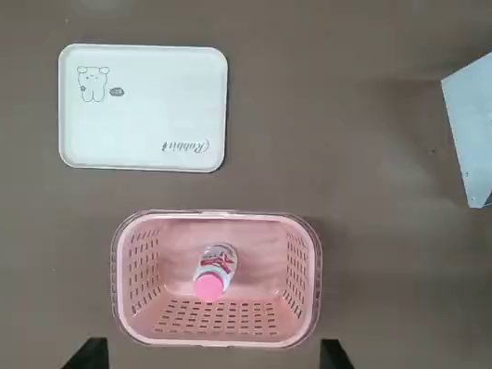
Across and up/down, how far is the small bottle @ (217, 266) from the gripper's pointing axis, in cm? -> left 2.4 cm, then down 5.0 cm
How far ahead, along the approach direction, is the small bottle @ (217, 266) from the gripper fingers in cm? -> 35.3 cm
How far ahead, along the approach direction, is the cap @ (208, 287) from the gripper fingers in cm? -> 31.6 cm
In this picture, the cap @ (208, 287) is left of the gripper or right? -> left
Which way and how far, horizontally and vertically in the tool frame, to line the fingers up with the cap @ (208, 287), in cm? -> left 3.3 cm, then down 7.0 cm
